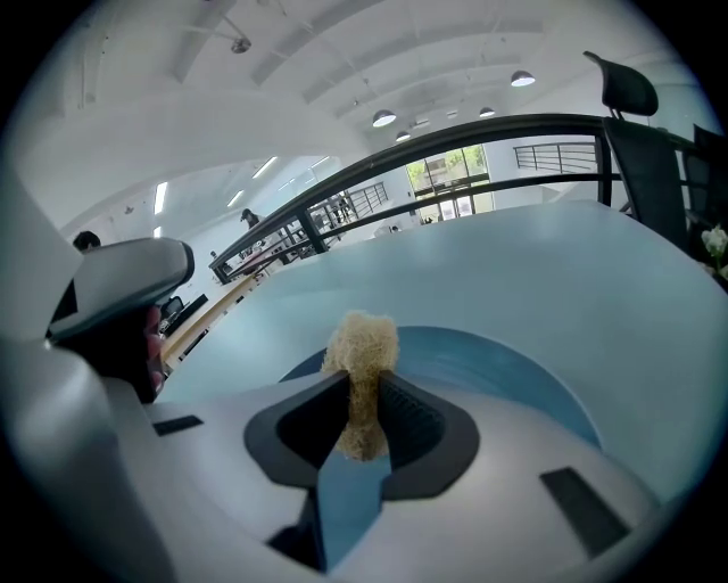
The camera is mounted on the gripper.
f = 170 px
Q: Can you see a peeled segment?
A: No.
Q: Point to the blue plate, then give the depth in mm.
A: 489,359, 104 mm
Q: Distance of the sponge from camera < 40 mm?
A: No.
